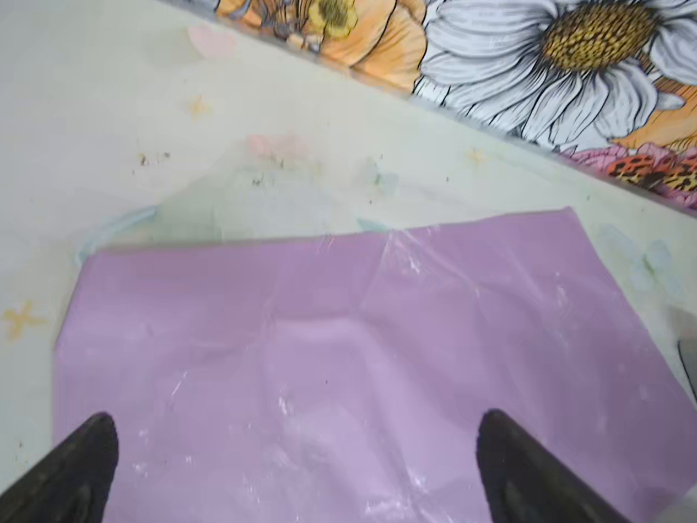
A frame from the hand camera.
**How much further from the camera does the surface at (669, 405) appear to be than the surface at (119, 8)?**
9.3 cm.

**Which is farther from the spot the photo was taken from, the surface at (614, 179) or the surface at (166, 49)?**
The surface at (614, 179).

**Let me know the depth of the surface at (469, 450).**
31.6 cm.

